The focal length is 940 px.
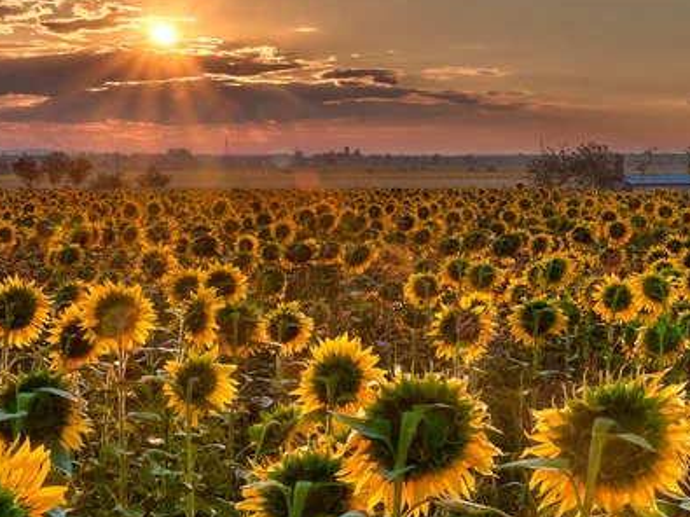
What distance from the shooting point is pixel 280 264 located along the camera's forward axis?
1211 centimetres

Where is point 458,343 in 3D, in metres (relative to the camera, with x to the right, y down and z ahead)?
(0.73, 0.54, 6.01)

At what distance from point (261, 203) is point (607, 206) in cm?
808

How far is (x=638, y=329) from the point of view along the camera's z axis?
7387 mm

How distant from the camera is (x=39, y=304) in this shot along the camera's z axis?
5.87m

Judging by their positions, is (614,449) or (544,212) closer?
(614,449)

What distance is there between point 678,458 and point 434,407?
23.8 inches

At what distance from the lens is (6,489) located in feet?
6.62

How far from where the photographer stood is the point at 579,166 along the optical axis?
61762mm

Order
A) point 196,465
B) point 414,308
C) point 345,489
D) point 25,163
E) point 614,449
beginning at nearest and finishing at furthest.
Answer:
point 614,449 → point 345,489 → point 196,465 → point 414,308 → point 25,163

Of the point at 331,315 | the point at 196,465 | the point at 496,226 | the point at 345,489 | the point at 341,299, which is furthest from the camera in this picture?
the point at 496,226

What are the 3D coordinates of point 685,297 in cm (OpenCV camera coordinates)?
(342, 40, 930)

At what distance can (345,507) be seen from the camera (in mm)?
2638

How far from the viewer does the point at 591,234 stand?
1492cm

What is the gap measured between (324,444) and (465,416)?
2.50 ft

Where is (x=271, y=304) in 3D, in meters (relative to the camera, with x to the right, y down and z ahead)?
(-0.87, 0.55, 11.18)

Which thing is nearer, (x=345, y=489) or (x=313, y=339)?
(x=345, y=489)

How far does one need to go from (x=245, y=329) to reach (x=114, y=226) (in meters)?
10.7

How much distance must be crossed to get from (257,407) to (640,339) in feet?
9.99

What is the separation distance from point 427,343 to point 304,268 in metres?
5.68

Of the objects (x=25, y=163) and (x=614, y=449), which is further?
(x=25, y=163)

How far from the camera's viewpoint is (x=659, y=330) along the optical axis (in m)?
6.31

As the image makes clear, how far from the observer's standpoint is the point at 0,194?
97.9 ft
